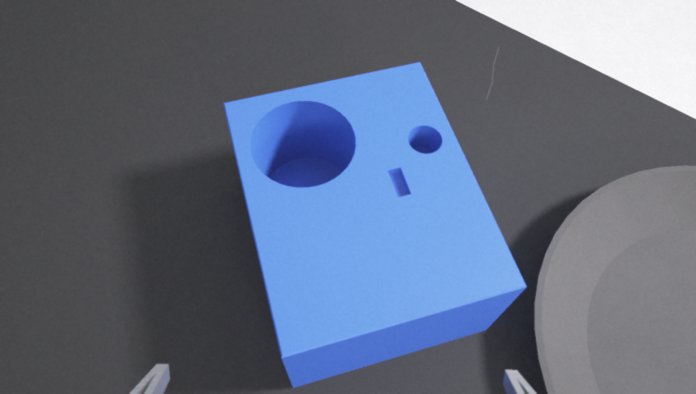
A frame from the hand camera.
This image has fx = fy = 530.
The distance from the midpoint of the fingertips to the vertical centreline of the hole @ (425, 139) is 10 centimetres.
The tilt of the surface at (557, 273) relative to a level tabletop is 33 degrees.
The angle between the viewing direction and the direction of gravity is 29 degrees.
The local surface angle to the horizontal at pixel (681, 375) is 0 degrees.
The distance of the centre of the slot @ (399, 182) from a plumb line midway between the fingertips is 8 centimetres.
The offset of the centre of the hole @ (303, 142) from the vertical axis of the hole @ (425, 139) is 5 centimetres.
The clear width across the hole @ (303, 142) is 4 centimetres.
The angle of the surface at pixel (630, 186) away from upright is 52 degrees.
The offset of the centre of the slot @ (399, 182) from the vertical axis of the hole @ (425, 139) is 2 centimetres.
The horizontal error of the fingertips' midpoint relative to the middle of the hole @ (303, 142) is 9 centimetres.
